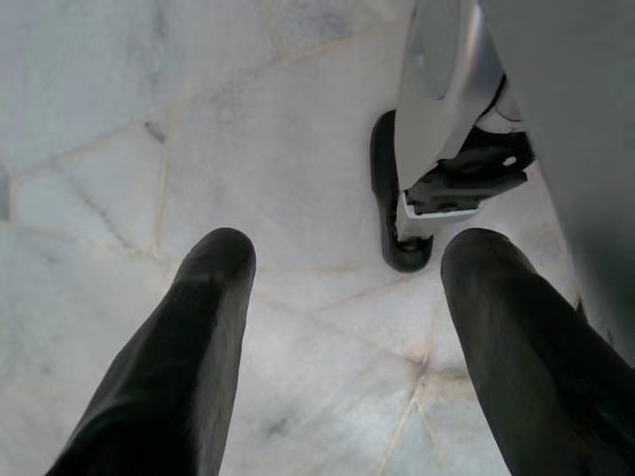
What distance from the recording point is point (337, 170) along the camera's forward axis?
1.640 ft

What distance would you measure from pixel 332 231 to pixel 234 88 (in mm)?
213

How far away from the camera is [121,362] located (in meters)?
0.060

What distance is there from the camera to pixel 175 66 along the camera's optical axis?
48.1 cm

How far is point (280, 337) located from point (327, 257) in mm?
123

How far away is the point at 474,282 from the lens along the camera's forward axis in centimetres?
8.7

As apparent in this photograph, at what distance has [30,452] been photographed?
54.6 centimetres

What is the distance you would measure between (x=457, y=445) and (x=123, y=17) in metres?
0.692

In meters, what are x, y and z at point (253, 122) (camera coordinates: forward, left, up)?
(0.491, 0.091, 0.143)

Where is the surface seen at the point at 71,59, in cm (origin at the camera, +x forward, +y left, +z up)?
(48.1, 31.3, 21.9)

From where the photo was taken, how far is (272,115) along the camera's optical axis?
1.606 feet

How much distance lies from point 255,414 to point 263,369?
0.211ft

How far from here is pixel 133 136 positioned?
0.492 meters

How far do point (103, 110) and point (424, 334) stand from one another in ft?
1.623

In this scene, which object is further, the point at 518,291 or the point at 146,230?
the point at 146,230

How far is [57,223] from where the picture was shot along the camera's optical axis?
0.507 meters

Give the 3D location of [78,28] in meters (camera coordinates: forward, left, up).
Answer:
(0.476, 0.301, 0.255)

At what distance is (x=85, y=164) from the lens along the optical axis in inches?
19.57

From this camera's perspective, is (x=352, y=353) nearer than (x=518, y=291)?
No

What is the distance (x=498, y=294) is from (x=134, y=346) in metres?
0.065

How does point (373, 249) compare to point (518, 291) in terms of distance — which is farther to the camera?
point (373, 249)
